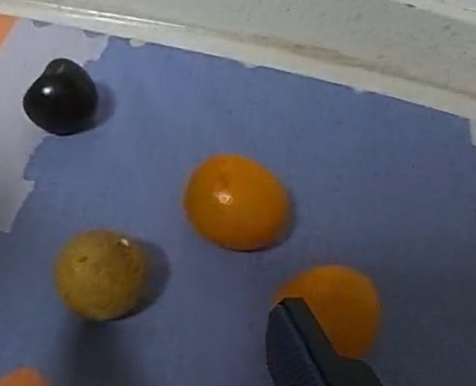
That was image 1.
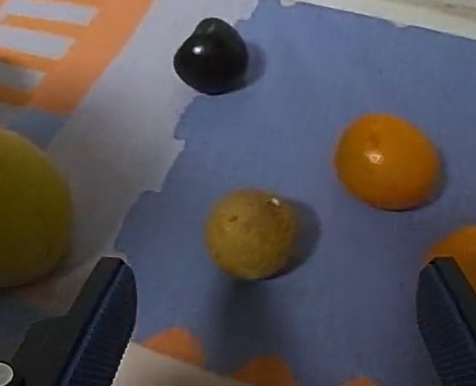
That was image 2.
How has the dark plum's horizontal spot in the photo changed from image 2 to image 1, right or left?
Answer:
left
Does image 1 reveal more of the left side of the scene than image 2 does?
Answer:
no
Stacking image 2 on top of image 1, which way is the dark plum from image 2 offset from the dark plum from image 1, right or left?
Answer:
right
